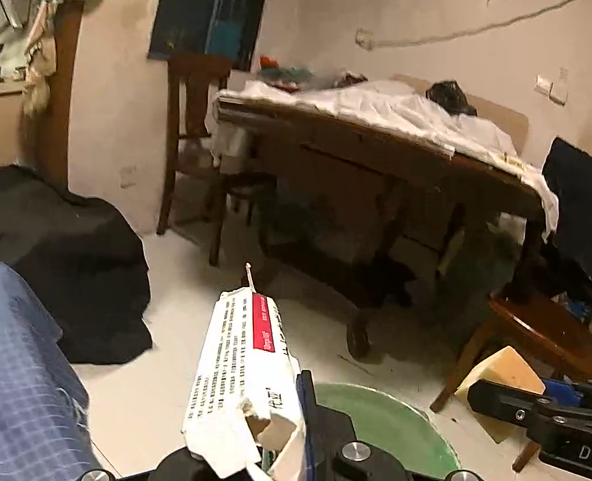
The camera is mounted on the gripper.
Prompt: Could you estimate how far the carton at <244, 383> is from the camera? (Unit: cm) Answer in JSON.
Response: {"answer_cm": 8.6}

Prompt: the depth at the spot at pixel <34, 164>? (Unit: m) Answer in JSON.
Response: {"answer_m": 1.294}

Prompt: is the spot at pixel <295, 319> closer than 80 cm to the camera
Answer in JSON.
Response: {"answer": false}

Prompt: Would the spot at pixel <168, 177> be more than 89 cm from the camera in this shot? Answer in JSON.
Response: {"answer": true}

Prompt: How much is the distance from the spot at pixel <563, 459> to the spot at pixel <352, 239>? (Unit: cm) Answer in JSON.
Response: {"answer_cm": 125.2}

